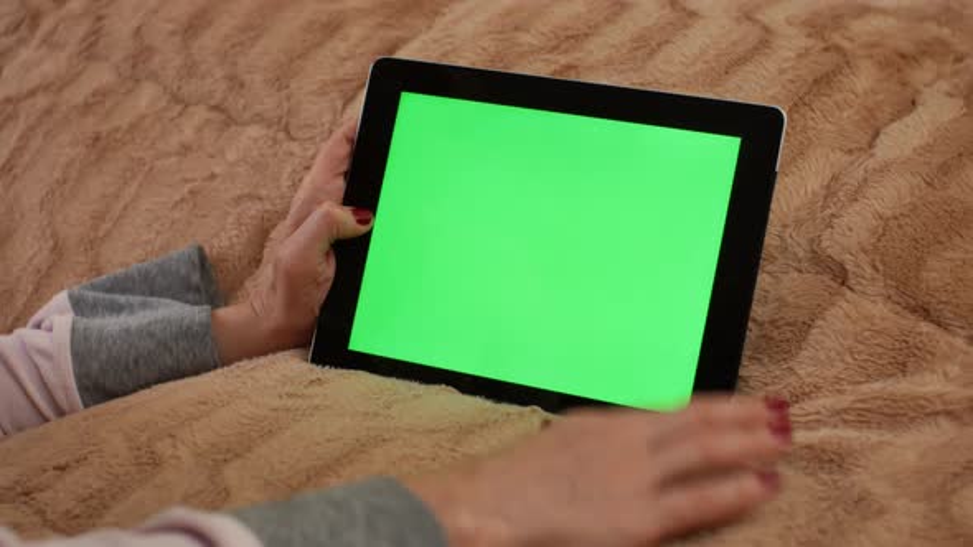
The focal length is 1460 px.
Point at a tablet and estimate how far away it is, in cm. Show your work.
Location: (551, 236)
Endpoints: (337, 246), (762, 236)
Size in the image = √((762 - 337)² + (246 - 236)²) = 425 px
Actual size ≈ 24.3 cm
Distance from the camera = focal length × actual size / size in the image = 1460 × 24.3 / 425 = 83.5 cm
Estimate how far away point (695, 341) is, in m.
0.797
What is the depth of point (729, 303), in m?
0.795
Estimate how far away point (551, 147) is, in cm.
84.4
